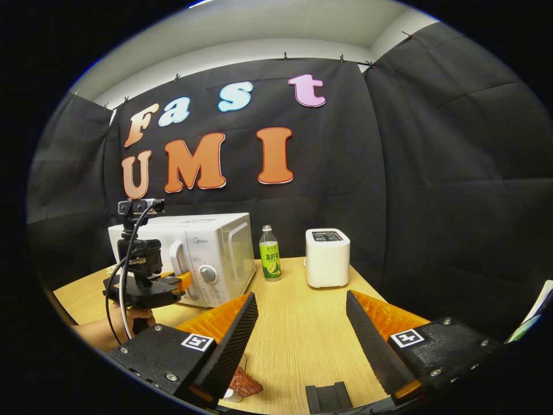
which of the point at 420,197 and the toaster at 326,258 does the camera see from farther away Answer: the point at 420,197
does the bottle at 269,261 sit closer to the lens than the worktop at 302,323 does
Yes or no? Answer: no
how far apart the bottle at 269,261 and the worktop at 302,323
[millimetres] A rough figure will do. Answer: ~262 mm
